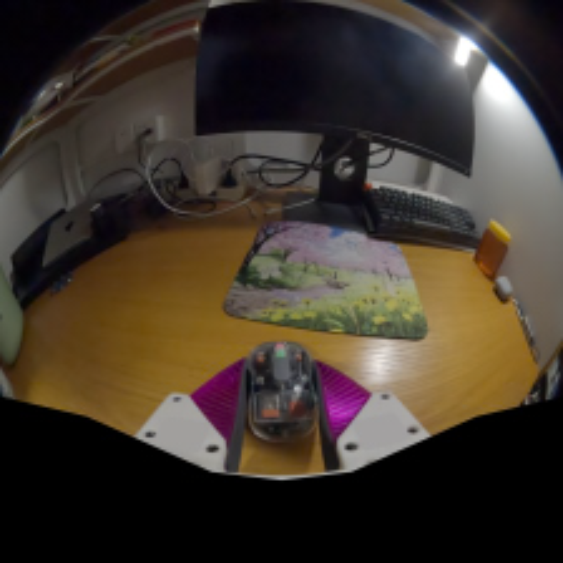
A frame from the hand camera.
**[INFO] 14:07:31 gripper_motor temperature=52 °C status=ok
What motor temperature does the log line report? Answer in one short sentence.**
The log line reports a gripper motor temperature of 52 °C.

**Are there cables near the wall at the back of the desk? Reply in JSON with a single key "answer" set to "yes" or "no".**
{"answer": "yes"}

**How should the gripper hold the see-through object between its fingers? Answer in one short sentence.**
Hold it gently by its two sides so that its clear shell isn't cracked or its buttons pressed.

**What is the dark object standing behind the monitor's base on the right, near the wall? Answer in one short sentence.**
It is a black keyboard.

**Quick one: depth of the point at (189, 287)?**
28.5 cm

